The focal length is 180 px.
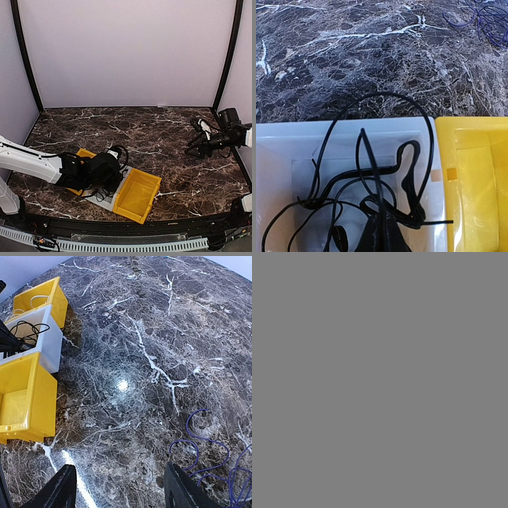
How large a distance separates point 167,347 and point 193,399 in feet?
0.329

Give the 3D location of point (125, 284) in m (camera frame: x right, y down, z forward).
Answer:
(0.001, -0.246, 0.410)

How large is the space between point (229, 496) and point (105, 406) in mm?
221

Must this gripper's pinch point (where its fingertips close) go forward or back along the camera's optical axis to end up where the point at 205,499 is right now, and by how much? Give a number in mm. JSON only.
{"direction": "back", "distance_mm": 37}

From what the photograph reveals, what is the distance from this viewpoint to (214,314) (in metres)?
0.310

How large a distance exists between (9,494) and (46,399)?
0.616 ft

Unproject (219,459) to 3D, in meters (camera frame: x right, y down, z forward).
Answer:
(0.123, 0.101, 0.199)

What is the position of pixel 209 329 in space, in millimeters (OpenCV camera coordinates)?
(153, -96, 296)

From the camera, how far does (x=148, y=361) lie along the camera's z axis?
290mm

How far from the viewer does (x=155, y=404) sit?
254 mm

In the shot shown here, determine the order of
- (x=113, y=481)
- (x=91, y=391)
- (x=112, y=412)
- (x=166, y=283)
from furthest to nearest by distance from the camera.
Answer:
(x=166, y=283)
(x=91, y=391)
(x=112, y=412)
(x=113, y=481)

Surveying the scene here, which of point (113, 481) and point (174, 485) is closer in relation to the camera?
point (174, 485)

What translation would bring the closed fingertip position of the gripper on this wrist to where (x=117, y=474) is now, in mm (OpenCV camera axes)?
(-8, 71, 124)

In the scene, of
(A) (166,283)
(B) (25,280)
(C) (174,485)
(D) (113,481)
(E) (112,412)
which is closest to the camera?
(C) (174,485)

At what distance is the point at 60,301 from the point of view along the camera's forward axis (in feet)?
1.206

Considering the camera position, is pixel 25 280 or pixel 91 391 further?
pixel 25 280

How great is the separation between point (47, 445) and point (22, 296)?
1.221ft

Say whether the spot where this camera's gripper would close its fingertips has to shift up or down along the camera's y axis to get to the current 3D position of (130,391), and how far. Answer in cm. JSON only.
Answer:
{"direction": "up", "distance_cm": 3.8}

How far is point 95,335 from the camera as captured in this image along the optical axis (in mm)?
344

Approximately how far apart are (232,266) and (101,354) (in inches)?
18.48

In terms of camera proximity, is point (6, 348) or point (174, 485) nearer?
point (174, 485)

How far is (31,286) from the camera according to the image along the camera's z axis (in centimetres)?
56.1

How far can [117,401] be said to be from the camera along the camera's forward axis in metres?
0.268

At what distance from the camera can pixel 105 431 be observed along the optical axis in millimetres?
250

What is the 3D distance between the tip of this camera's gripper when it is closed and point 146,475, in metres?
0.139

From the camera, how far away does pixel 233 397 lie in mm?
232

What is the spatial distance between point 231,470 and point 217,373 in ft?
0.477
